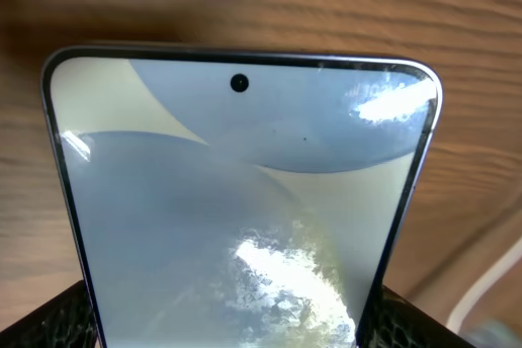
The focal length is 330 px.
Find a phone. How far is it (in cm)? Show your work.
Position in the image: (241, 155)
Edges: (67, 204), (407, 204)
Apparent span = 407 - 67 = 340 px
Actual span ~ 7.3 cm
Depth = focal length * actual span / apparent span = 330 * 7.3 / 340 = 7.1 cm
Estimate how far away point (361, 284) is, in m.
0.080
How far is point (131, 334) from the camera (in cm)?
9.2
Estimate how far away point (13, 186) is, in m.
0.124
